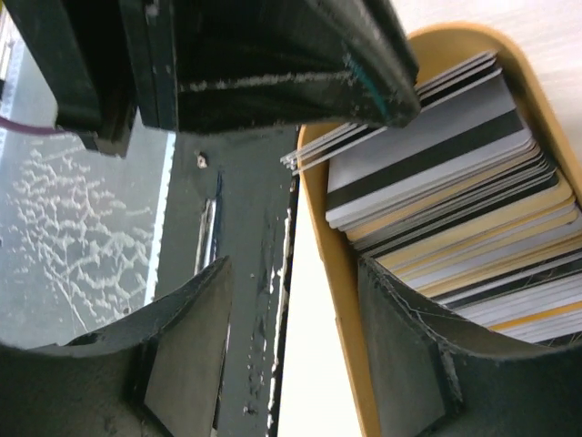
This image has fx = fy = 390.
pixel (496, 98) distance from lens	14.9 cm
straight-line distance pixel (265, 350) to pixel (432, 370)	17.7 cm
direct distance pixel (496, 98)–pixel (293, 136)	12.6 cm
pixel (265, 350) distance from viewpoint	23.2 cm
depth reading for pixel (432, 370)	6.8 cm
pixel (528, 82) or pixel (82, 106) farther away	Pixel (528, 82)
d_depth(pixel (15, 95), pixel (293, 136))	28.0 cm
